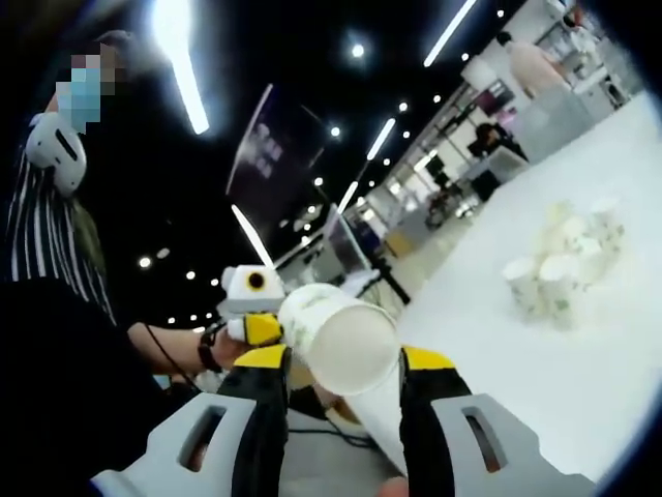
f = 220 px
Is it the point at [475, 380] or the point at [372, 115] that's farther from the camera?
Answer:
the point at [372, 115]
Is it the point at [410, 367] or the point at [514, 268] that's farther from the camera?
Answer:
the point at [514, 268]
Is it the point at [241, 127] or the point at [369, 218] that's farther from the camera?
Answer:
the point at [369, 218]
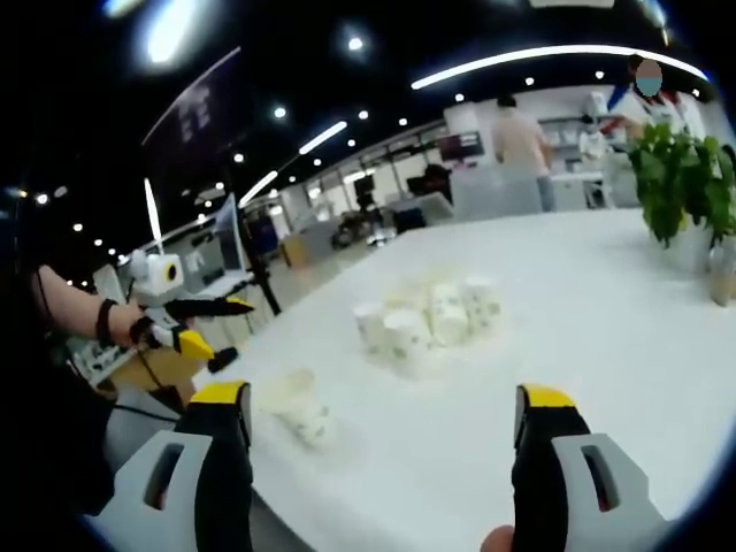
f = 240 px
Is it the point at [322, 370] or the point at [331, 150] that's farther from the camera?
Answer:
the point at [331, 150]
Is it the point at [544, 421] or the point at [329, 165] that's farther from the camera?
Answer:
the point at [329, 165]
Is it the point at [551, 119] or the point at [507, 306] that's farther from the camera?
Answer:
the point at [551, 119]
